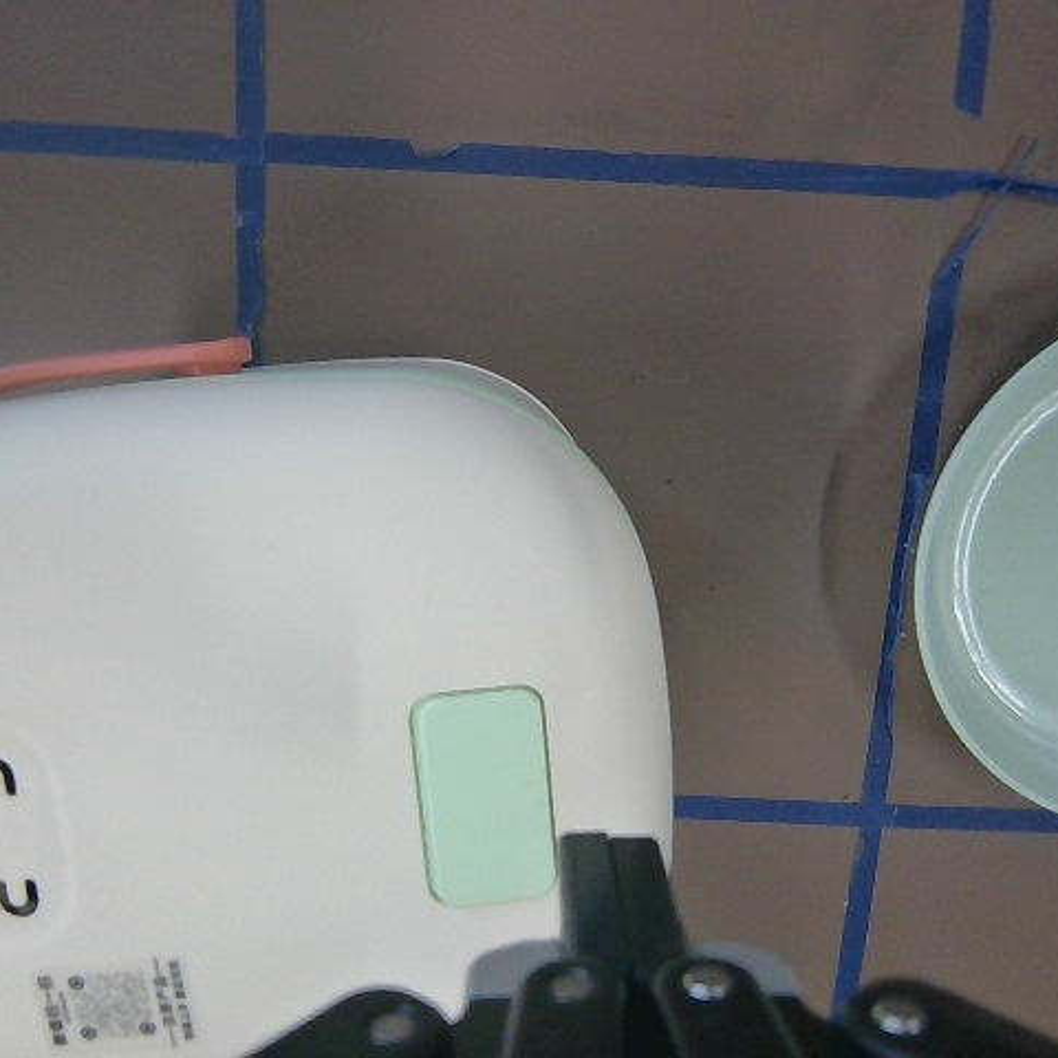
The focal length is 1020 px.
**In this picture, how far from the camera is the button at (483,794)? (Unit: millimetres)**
Estimated at 198 millimetres.

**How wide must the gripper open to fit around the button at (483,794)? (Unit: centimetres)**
Roughly 2.6 centimetres.

